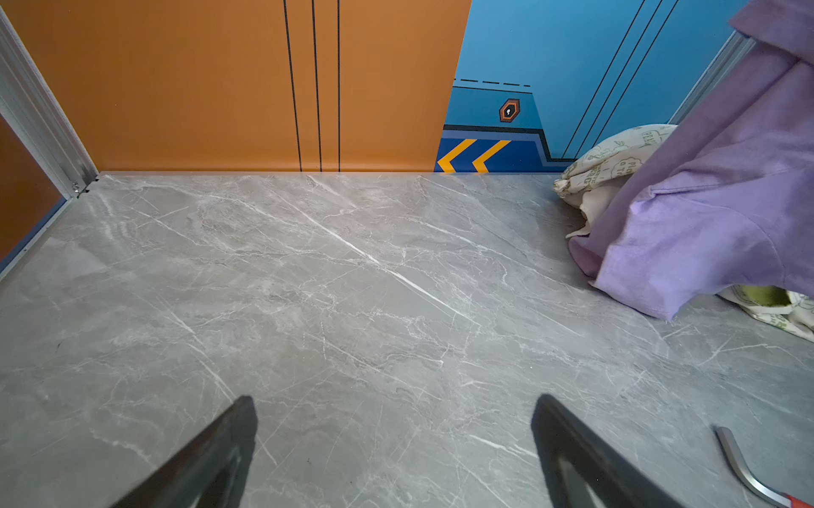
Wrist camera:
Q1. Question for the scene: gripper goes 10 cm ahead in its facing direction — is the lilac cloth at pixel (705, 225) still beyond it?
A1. Yes.

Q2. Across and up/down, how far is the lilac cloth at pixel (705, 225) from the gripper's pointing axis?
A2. Go 34.5 cm right and 3.1 cm down.

